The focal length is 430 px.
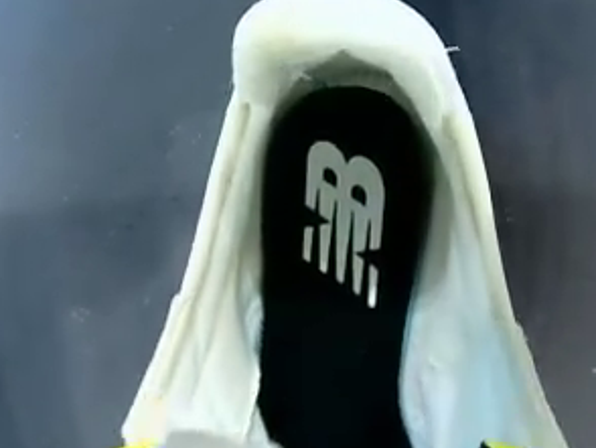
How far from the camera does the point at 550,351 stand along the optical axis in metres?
0.175

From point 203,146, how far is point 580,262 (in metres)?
0.193

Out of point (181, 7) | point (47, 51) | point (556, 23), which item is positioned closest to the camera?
point (556, 23)

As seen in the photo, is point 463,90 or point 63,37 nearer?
point 463,90

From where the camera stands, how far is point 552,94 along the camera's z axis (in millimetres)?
175

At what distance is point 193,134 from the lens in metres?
0.210

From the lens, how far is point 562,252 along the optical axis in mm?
175

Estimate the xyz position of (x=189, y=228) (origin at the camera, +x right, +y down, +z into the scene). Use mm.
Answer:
(-54, 1, 211)

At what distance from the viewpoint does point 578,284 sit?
173 mm

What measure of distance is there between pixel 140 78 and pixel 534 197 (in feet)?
0.688

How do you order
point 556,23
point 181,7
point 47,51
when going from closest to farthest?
point 556,23 → point 181,7 → point 47,51

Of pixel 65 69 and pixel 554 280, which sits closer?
pixel 554 280

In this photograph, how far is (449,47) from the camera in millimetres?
185

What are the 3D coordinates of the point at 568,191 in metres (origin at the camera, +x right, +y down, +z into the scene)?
(0.127, -0.019, 0.174)

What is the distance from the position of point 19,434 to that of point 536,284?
1.169ft

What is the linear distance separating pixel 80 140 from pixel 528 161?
9.37 inches

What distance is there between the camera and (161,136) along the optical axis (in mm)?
214

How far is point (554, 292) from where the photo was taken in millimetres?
175

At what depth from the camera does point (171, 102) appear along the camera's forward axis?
0.213m

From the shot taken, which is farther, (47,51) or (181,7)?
(47,51)

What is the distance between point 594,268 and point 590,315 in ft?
0.076

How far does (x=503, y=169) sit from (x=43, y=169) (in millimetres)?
256

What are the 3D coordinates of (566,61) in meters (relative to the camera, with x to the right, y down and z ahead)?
(0.130, -0.086, 0.173)
